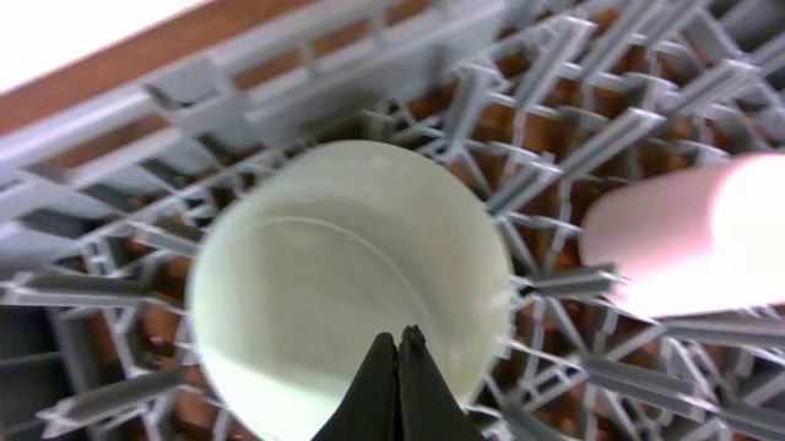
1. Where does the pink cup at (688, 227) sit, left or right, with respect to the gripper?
Right
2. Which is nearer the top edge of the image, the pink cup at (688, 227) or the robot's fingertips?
The pink cup at (688, 227)
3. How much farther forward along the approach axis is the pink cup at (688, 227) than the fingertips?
0.077 metres
